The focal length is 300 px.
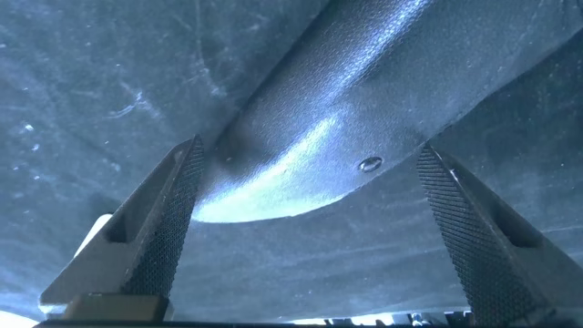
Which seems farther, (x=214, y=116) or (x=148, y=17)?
(x=214, y=116)

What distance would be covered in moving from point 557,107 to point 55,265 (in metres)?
0.47

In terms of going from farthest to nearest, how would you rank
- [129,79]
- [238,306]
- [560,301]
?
[238,306] > [129,79] > [560,301]

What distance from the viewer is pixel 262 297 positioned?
0.33 m

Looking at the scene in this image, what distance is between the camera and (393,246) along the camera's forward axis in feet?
0.72

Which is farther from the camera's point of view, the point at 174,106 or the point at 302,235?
the point at 302,235

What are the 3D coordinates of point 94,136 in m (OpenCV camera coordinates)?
(-0.113, -0.018, 0.170)

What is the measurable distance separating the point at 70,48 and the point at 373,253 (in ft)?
0.74

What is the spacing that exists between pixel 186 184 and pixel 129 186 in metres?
0.12

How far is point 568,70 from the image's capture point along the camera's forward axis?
11.4 cm

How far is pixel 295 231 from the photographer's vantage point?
0.720 ft

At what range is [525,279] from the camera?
2.72 inches

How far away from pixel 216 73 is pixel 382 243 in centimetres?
16.5

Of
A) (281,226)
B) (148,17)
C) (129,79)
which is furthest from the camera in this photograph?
(281,226)

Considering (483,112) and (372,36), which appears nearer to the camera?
(372,36)

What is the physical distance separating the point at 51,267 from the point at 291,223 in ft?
1.06

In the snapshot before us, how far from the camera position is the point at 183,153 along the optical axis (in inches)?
4.53

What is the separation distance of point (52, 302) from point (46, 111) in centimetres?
13.8

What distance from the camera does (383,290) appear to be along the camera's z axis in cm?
27.7

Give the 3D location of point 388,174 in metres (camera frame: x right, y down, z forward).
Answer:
(0.055, 0.004, 0.164)

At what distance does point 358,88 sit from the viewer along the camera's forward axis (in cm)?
9.6

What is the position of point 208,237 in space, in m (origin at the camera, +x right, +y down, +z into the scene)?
(-0.066, 0.057, 0.242)

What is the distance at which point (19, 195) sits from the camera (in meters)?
0.23
